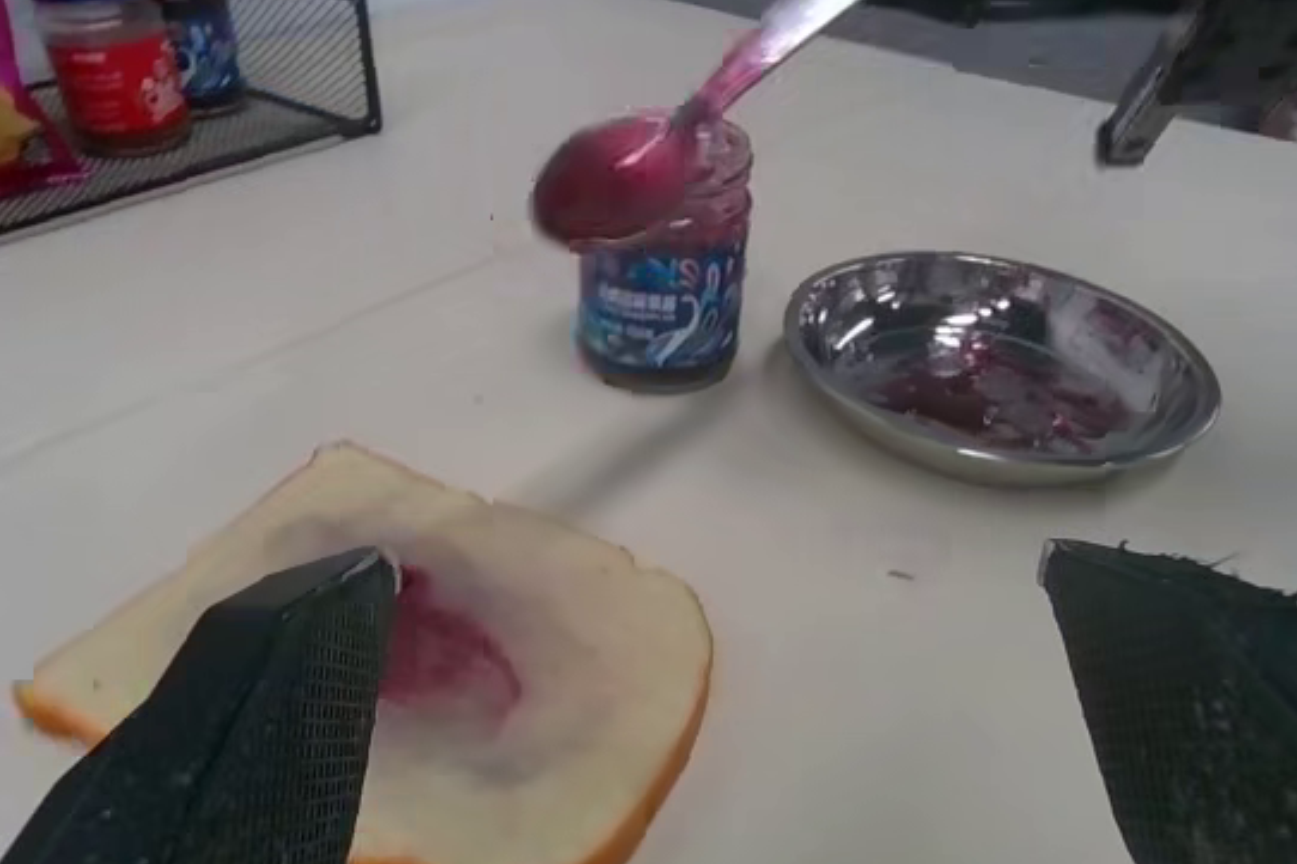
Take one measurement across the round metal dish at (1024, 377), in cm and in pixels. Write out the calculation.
Actual span ≈ 13.6 cm
Edge pixels: (785, 330), (1215, 416)
Span in the image = sqrt((1215 - 785)^2 + (416 - 330)^2) = 439 px
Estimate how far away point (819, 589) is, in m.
0.26
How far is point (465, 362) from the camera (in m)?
0.34
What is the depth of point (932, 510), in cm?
28.5
